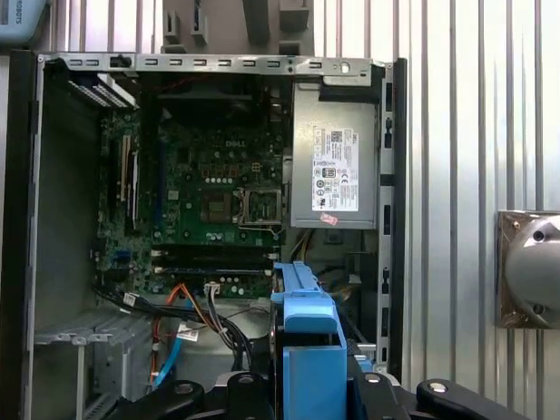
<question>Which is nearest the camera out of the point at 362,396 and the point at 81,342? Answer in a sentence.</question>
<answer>Measured from the camera, the closer of the point at 362,396 and the point at 81,342 is the point at 362,396.</answer>
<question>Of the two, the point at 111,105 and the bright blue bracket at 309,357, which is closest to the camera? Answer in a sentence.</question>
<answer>Comparing how far the point at 111,105 and the bright blue bracket at 309,357 are from the camera, the nearer is the bright blue bracket at 309,357.</answer>
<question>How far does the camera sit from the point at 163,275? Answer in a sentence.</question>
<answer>Relative to the camera, the point at 163,275 sits at a depth of 463mm.</answer>
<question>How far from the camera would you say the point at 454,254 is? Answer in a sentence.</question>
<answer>Along the camera's viewing axis, the point at 454,254 is 494mm out.</answer>
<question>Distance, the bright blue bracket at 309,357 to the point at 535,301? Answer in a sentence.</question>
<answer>distance from the bright blue bracket at 309,357 to the point at 535,301 is roughly 454mm</answer>
